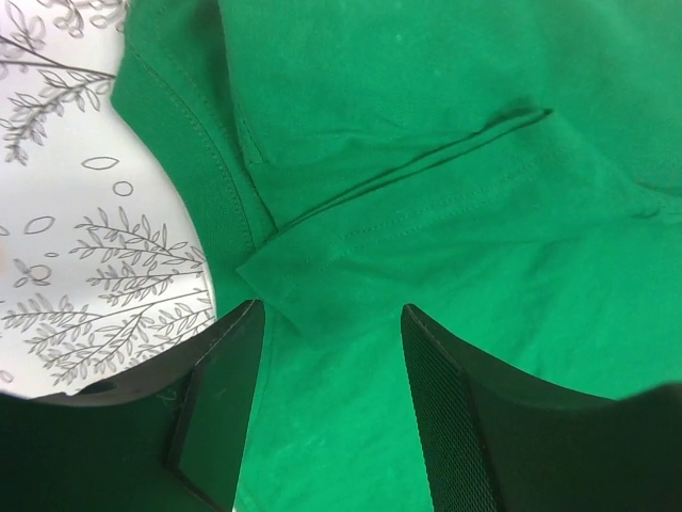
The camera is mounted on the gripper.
Input: does the spot at (173, 485) sit further than 4 centimetres away from the lens
Reply YES or NO.
Output: YES
Input: Between the spot at (297, 331) and the spot at (237, 57), how far is it?
Output: 12 centimetres
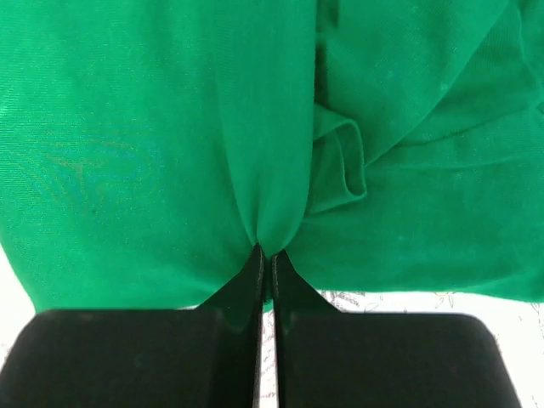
Input: does the spot at (48, 37) sit further than 20 centimetres away from the lens
Reply YES or NO.
Output: NO
Input: Between the spot at (371, 194) and the spot at (48, 37), how far is it?
Output: 14 centimetres
